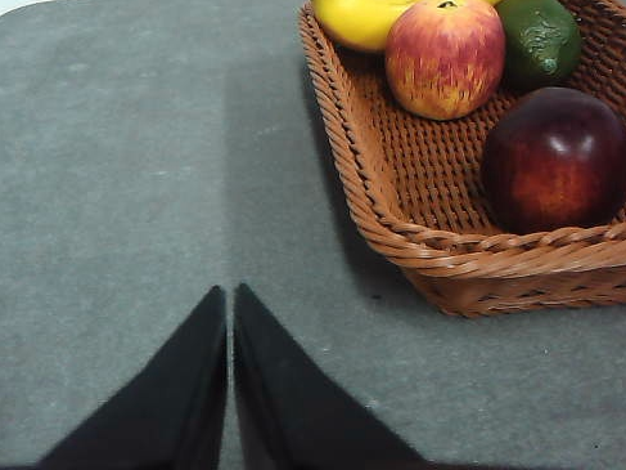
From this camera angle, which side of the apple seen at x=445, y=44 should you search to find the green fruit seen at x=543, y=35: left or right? right
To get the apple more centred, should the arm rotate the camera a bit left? no
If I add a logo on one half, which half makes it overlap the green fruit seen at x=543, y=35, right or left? right
